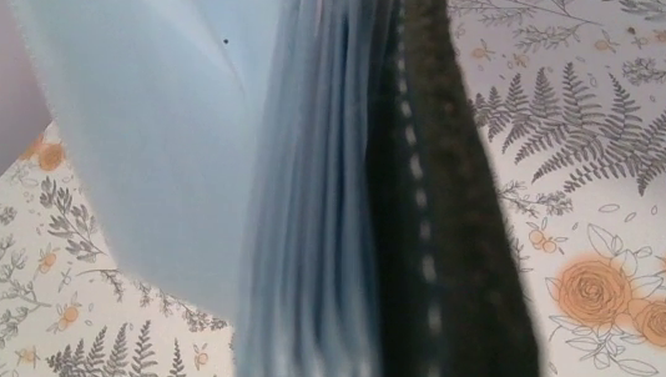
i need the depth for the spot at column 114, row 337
399 millimetres.
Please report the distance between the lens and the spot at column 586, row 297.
328 millimetres.
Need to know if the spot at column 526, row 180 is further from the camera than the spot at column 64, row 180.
No.
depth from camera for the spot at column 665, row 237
331 millimetres.
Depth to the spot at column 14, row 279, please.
446 millimetres.
